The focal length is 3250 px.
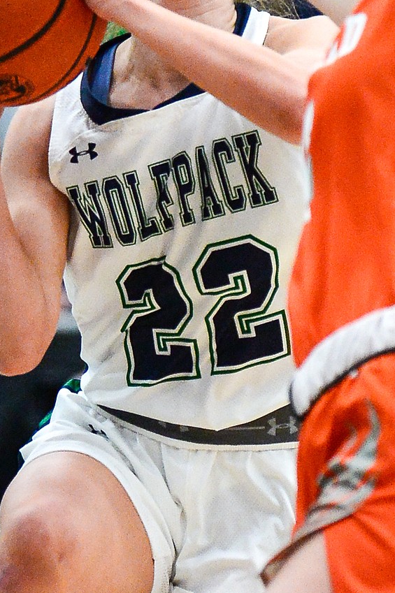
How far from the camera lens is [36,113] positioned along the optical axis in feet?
22.7

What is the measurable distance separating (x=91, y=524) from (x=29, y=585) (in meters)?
0.28

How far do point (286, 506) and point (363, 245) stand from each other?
85.2 inches

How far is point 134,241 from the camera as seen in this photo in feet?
21.5

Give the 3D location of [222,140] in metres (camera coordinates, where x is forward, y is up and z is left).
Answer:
(6.47, 0.31, -0.05)

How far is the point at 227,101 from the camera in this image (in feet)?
17.9

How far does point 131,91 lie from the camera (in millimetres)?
6736

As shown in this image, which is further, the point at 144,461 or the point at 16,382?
the point at 16,382

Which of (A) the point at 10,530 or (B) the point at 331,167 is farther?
(A) the point at 10,530

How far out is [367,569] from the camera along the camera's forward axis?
4351mm

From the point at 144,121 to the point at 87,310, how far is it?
46 cm

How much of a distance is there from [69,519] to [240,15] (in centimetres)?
151

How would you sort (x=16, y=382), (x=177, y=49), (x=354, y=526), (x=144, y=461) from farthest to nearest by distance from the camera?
(x=16, y=382)
(x=144, y=461)
(x=177, y=49)
(x=354, y=526)

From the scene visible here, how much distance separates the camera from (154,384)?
660 cm

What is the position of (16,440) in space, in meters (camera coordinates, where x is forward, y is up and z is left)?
(10.22, -0.45, 0.57)

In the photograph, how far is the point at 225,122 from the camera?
6505mm

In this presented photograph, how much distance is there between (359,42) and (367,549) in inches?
32.4

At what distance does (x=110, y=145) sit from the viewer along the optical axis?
6.54 m

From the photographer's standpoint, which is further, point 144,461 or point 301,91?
point 144,461

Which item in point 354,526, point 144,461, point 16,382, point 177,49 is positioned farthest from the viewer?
point 16,382

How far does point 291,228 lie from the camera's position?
657cm

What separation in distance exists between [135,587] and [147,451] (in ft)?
1.26

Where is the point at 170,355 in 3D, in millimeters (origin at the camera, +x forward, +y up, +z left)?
(6615, -121, 54)
